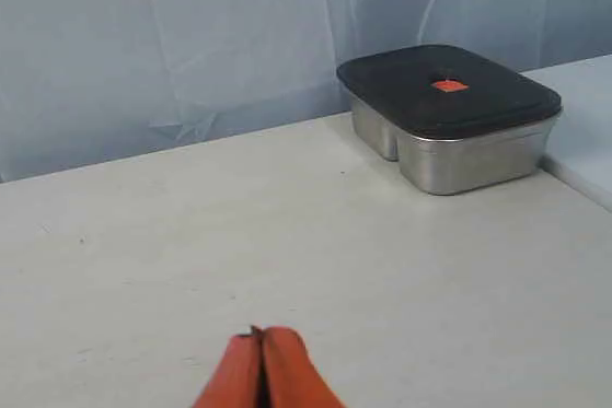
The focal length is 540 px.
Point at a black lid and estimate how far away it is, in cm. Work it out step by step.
Position in the image: (500, 100)
Edge pixels: (350, 91), (553, 91)
Span in the image = 553 - 350 = 203 px
Actual span: about 19.0 cm
Depth = focal length * actual span / span in the image = 540 * 19.0 / 203 = 50.5 cm
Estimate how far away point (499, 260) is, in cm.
41.0
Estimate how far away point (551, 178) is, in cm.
49.5
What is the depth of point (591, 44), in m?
0.767
